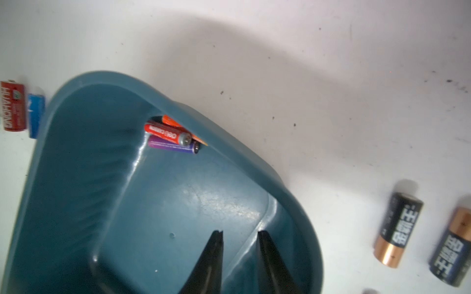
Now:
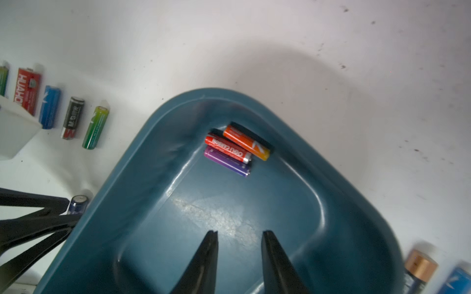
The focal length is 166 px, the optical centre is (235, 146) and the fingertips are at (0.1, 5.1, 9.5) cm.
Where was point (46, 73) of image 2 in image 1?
[27, 81]
